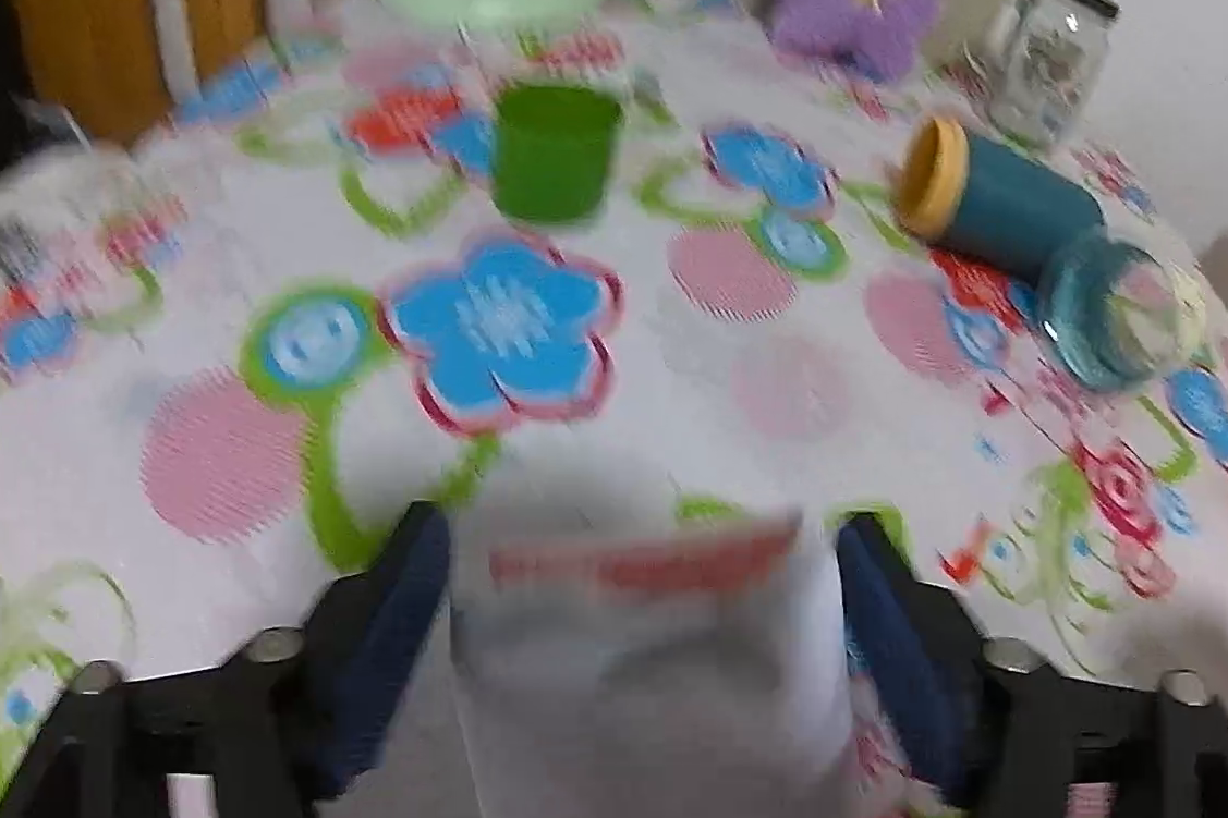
1. Give your best guess for how wide the green cup is. Give it in millimeters.
46 mm
